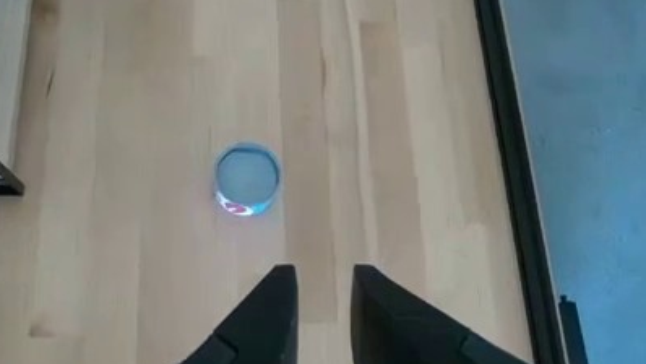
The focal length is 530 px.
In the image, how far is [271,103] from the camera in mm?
567

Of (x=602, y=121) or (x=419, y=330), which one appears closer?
(x=419, y=330)

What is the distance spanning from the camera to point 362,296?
0.312 ft

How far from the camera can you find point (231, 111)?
553mm

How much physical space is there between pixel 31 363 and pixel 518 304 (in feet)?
1.539

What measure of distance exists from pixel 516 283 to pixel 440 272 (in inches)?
3.20

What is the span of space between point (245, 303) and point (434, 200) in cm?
50.1

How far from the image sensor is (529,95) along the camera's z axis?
5.637ft

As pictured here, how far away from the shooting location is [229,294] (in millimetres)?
489

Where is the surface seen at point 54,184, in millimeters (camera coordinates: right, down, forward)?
(-261, 2, 486)

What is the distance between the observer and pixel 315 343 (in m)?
0.492

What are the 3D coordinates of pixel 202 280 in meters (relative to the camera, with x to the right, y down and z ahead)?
(-0.116, 0.093, 0.488)

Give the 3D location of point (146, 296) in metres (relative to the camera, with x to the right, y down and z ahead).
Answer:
(-0.165, 0.107, 0.472)

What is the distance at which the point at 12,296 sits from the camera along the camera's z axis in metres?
0.444

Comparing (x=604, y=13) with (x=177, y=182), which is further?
(x=604, y=13)

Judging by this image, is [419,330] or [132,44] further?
[132,44]

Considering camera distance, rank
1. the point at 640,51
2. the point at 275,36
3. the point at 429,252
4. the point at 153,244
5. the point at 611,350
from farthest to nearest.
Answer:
the point at 640,51 → the point at 611,350 → the point at 275,36 → the point at 429,252 → the point at 153,244

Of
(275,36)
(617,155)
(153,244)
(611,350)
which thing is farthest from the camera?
(617,155)

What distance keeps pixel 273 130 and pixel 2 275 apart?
29.8 cm

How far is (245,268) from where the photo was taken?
0.501m

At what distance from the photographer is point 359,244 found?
1.754 ft

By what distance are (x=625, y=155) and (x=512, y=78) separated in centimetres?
130.5

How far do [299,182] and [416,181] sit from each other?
126mm
